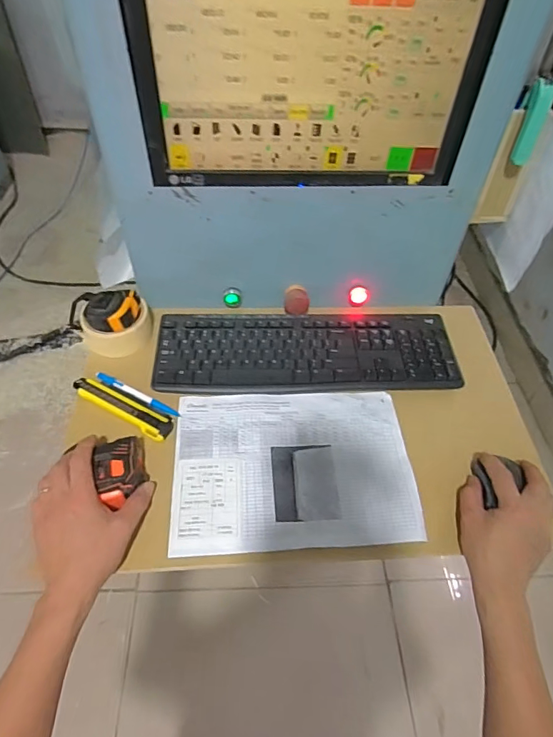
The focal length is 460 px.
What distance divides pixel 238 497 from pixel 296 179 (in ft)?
1.319

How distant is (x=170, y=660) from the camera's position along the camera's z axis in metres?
1.347

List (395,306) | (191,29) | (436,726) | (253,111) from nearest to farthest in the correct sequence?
(191,29)
(253,111)
(395,306)
(436,726)

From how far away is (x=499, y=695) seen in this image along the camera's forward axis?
1.449 ft

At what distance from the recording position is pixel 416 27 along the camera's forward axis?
0.466 meters

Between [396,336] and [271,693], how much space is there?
1201 mm

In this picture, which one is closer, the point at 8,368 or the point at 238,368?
the point at 238,368

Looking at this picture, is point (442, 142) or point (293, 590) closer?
point (442, 142)

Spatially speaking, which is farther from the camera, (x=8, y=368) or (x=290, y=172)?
(x=8, y=368)

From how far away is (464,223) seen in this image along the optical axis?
0.647 metres

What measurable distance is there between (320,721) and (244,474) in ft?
3.731

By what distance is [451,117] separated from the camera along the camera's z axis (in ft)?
1.755

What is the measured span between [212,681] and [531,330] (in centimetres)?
179.9

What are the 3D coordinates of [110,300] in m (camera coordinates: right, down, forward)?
(-0.232, -0.095, 0.636)

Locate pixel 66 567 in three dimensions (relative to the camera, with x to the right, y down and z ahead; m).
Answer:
(-0.204, 0.193, 0.443)

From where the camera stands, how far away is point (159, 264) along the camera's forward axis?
2.256 ft

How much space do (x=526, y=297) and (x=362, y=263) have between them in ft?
5.225

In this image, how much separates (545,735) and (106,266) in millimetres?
817

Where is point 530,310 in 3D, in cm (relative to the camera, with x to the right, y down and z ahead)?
(107.9, -24.7, 193.9)

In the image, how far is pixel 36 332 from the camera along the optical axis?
2.021 meters

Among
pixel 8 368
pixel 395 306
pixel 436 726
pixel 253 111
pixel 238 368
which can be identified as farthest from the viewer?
pixel 8 368

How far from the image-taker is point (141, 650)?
1.347 meters

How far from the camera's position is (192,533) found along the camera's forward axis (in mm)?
514
